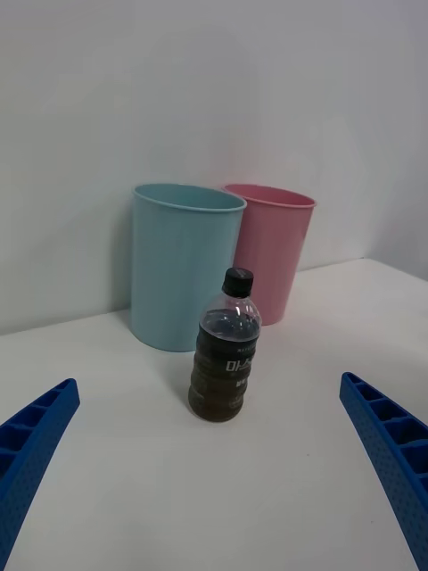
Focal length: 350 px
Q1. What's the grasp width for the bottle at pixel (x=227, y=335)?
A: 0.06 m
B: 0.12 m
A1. A

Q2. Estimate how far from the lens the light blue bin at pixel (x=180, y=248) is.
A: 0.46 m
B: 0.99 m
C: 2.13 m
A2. A

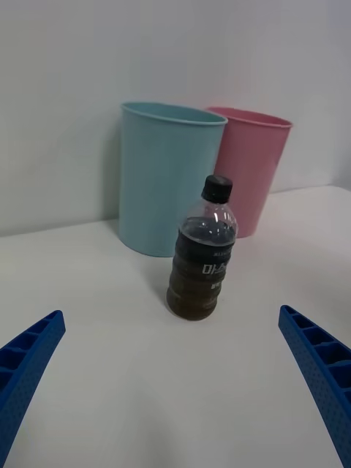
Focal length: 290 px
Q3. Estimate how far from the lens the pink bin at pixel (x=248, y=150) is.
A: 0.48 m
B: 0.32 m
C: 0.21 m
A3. A

